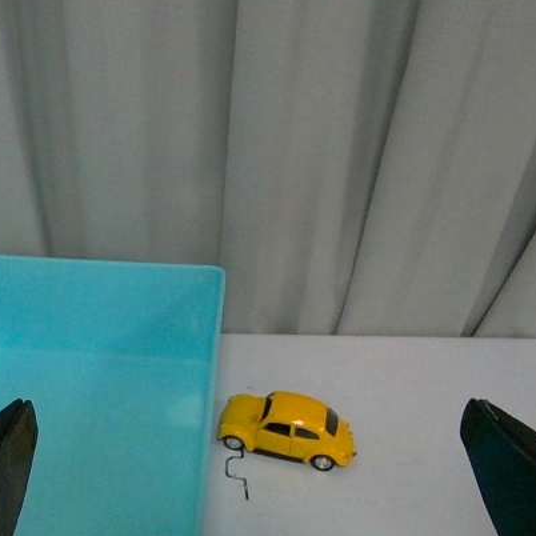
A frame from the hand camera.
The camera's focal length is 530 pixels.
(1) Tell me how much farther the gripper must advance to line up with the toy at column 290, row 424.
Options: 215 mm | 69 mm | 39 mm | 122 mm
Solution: 215 mm
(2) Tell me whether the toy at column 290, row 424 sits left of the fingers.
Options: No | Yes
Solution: No
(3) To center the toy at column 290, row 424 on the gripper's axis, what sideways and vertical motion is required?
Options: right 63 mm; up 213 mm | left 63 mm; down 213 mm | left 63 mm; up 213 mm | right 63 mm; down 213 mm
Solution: right 63 mm; down 213 mm
